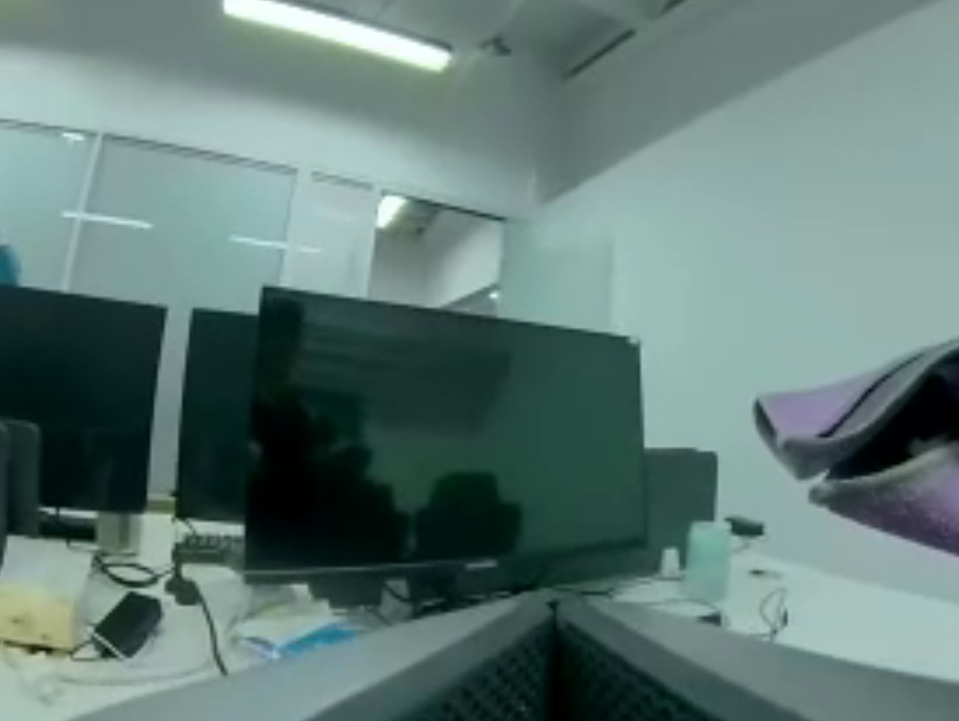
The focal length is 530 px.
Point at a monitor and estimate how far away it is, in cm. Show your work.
Location: (407, 435)
Edge pixels: (444, 313), (444, 568)
Apparent size = 568 − 313 = 255 px
Actual size ≈ 36.7 cm
Depth = focal length × actual size / apparent size = 530 × 36.7 / 255 = 76.3 cm
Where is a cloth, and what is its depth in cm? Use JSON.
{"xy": [876, 446], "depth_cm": 20.2}
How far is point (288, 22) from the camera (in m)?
2.346
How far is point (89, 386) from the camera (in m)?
0.780
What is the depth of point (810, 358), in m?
1.945
